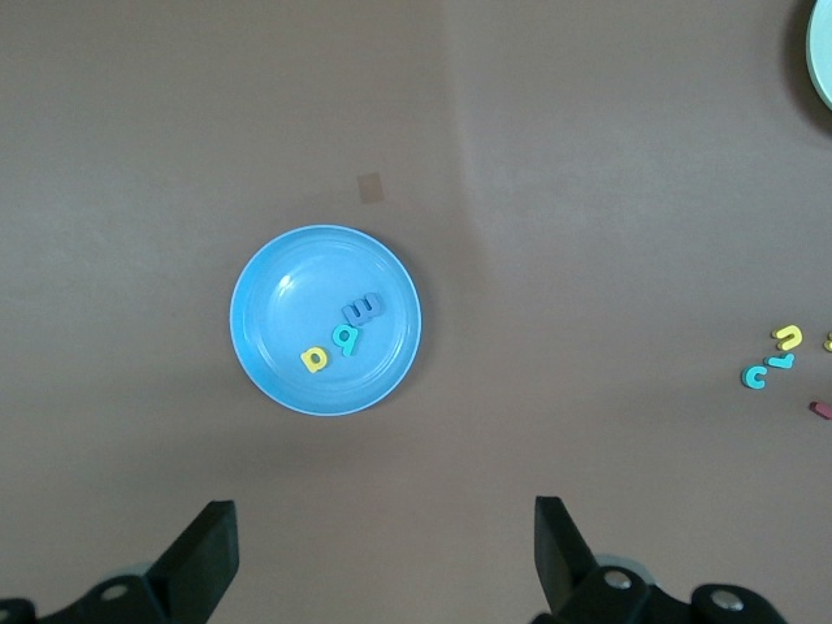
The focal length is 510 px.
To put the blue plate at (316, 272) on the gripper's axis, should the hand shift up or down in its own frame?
In the end effector's frame, the vertical direction toward the blue plate at (316, 272) is up.

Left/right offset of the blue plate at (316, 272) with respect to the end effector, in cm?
10.0 centimeters to the left to line up with the blue plate at (316, 272).

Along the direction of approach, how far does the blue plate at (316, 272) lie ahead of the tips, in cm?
37.7 centimeters more.

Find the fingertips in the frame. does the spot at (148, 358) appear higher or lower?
The spot at (148, 358) is higher in the frame.

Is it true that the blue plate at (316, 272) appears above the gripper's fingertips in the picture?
Yes.

